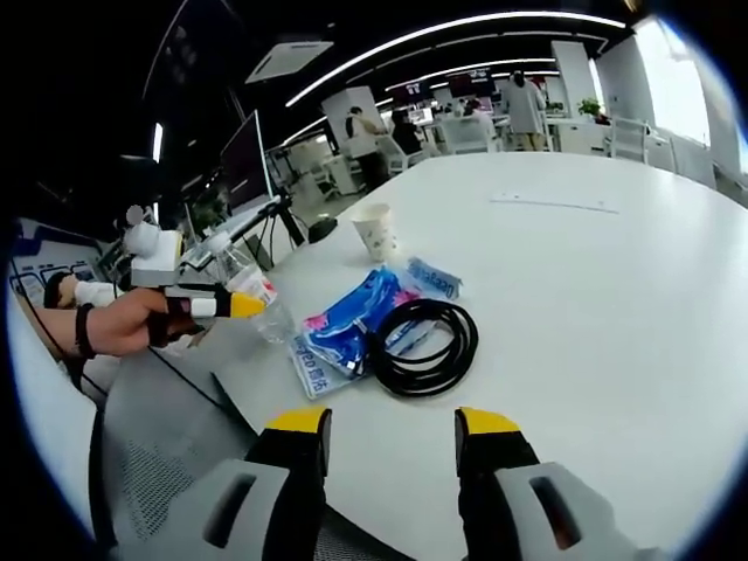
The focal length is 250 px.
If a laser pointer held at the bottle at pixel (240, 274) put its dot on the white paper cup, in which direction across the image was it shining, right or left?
Right.
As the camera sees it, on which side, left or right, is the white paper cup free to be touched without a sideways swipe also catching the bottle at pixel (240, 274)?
Right.
